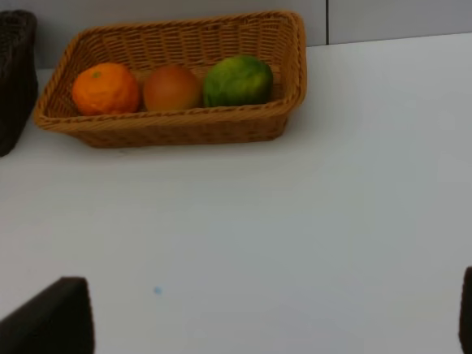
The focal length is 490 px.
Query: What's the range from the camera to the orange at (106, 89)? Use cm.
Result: 54.7
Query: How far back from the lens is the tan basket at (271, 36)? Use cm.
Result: 61.5
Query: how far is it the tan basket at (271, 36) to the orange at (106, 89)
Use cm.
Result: 21.3
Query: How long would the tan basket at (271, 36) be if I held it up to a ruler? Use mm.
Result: 293
